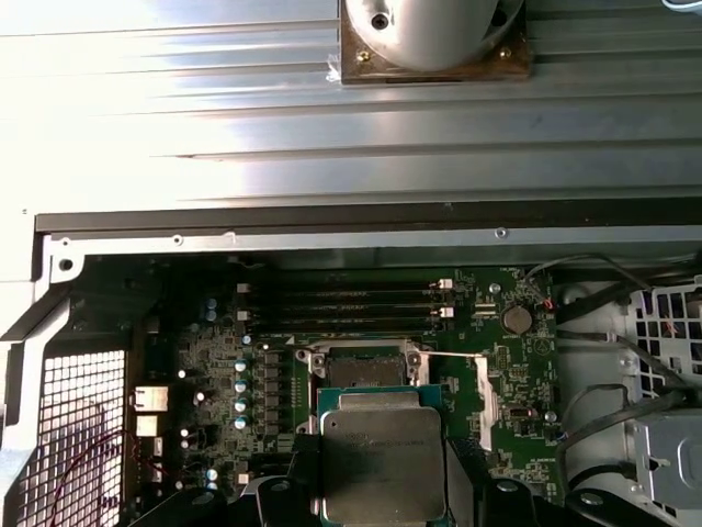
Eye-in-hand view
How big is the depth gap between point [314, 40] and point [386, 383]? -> ~5.5 centimetres
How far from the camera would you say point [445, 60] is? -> ~34.8 centimetres
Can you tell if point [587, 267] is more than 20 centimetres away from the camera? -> Yep
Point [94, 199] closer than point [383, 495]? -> Nope
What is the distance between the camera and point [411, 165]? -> ~35.9 centimetres
